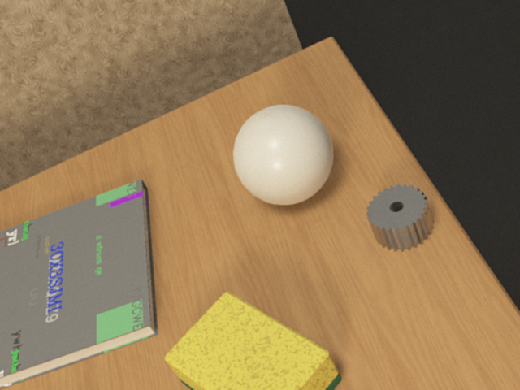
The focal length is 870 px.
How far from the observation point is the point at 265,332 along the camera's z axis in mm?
488

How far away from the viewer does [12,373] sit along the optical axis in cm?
55.9

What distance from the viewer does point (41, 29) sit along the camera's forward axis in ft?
3.365

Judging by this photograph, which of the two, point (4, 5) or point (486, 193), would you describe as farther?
point (486, 193)

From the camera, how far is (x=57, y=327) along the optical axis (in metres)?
0.573

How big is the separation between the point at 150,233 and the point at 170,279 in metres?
0.051

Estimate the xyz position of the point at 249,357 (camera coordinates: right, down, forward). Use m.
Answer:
(-0.006, 0.090, 0.480)

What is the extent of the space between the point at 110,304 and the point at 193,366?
0.345 ft

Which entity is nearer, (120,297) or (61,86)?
(120,297)

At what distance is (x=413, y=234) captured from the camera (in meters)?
0.525

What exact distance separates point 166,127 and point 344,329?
0.269m

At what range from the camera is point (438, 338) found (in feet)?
1.581

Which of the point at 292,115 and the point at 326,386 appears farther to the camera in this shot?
the point at 292,115

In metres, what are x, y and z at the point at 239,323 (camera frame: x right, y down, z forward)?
(-0.012, 0.074, 0.499)

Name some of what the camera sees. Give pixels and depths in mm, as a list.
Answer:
- ball (283, 154): 547 mm
- sponge (249, 353): 482 mm

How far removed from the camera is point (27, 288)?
2.001 feet

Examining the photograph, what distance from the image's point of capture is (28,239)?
64.7 centimetres

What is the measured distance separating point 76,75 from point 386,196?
0.634 meters
